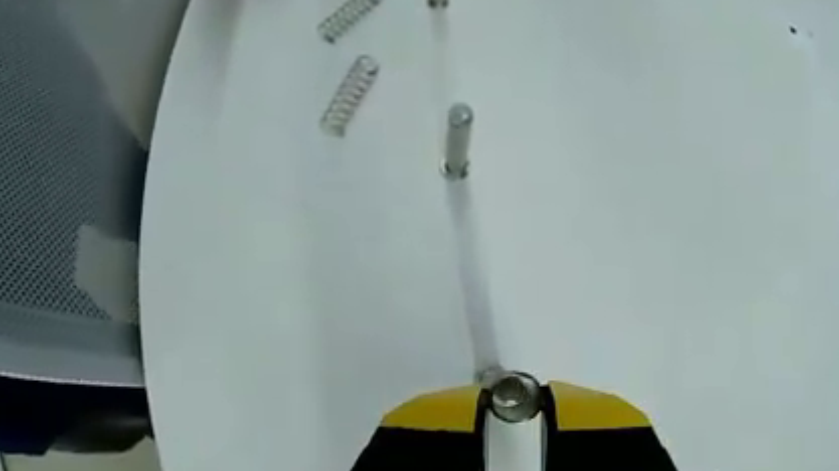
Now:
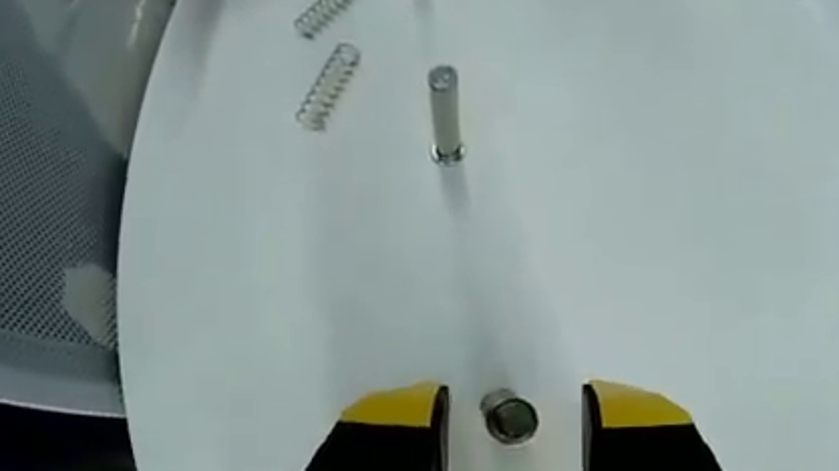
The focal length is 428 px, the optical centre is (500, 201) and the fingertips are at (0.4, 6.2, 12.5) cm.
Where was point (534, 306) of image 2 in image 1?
[520, 315]
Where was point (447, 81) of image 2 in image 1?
[464, 119]
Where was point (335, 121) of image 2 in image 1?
[353, 128]
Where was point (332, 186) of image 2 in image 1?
[348, 191]
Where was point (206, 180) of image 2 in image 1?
[227, 178]
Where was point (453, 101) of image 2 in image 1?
[467, 134]
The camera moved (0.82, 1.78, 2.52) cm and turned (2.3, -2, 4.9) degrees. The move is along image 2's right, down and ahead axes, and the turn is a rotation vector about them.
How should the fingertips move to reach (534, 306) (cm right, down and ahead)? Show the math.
Same point in image 1: (520, 315)
Lens distortion: small
Without the rotation = (520, 315) rotated by (-2.3, 2, -4.9) degrees = (546, 331)
Parallax in y = 331 - 306 = 25 px
Pixels from centre = 331 - 201 = 130 px
Depth = (focal length · move down - pixels from centre · move ahead) / parallax = (428 · 1.78 - 130 · 2.52) / 25 = (761.84 - 327.6) / 25 = 434.24 / 25 = 17.4 cm
Right of the camera = (x - centre x) · depth / focal length = (534 - 500) · 17.4 / 428 = 1.4 cm
Down from the camera = (y - centre y) · depth / focal length = (306 - 201) · 17.4 / 428 = 4.3 cm
Offset = (right, down, depth) - fingertips = (1.4, 4.3, 17.4) - (0.4, 6.2, 12.5) = (1.0, -1.9, 4.9) cm
Would the fingertips close on that exact spot? no
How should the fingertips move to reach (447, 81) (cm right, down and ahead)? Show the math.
Same point in image 1: (464, 119)
Lens distortion: small
Without the rotation = (464, 119) rotated by (-2.3, 2, -4.9) degrees = (473, 140)
Parallax in y = 140 - 81 = 59 px
Pixels from centre = 140 - 201 = -61 px
Depth = (focal length · move down - pixels from centre · move ahead) / parallax = (428 · 1.78 - (-61) · 2.52) / 59 = (761.84 - (-153.72)) / 59 = 915.56 / 59 = 15.5 cm
Right of the camera ≈ -2.0 cm
Down from the camera ≈ -4.5 cm
Offset = (right, down, depth) - fingertips = (-2.0, -4.5, 15.5) - (0.4, 6.2, 12.5) = (-2.4, -10.7, 3.0) cm
Would the fingertips close on that exact spot? no
